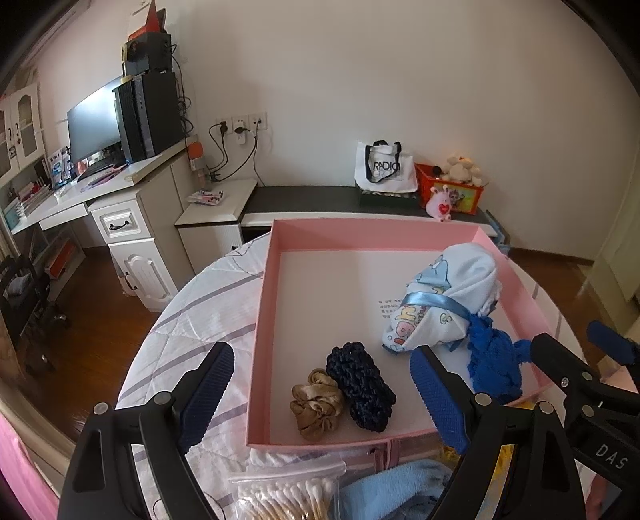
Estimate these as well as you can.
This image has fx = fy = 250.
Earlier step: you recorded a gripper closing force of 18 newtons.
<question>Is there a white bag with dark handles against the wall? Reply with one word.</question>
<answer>Yes</answer>
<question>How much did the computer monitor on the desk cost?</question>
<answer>I can't tell the monitor's price from the photo.</answer>
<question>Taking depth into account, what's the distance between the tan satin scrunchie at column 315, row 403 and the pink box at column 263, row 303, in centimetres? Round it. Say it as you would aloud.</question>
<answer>ten centimetres</answer>
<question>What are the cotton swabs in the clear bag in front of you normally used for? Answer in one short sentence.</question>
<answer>They are normally used for cleaning small areas or applying things like ointment or makeup.</answer>
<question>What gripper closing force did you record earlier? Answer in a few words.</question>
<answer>18 newtons</answer>
